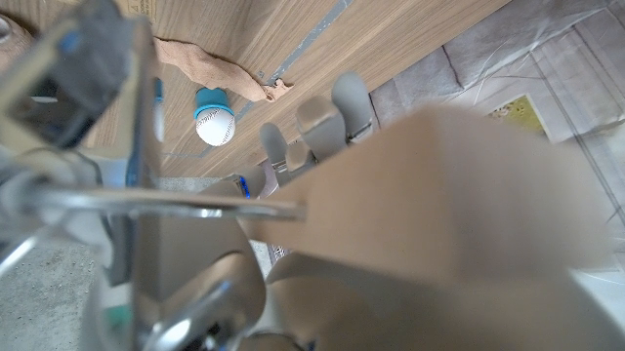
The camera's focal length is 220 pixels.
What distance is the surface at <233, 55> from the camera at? The camera is 36.7 cm from the surface at <233, 55>.
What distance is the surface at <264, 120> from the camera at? The camera is 59.4 cm from the surface at <264, 120>.
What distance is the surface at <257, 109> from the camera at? The camera is 53.7 cm from the surface at <257, 109>.
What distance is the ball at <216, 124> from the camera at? The camera is 40.8 cm from the ball at <216, 124>.
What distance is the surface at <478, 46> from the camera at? The camera is 42.6 cm from the surface at <478, 46>.
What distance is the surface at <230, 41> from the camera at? The camera is 34.2 cm from the surface at <230, 41>.
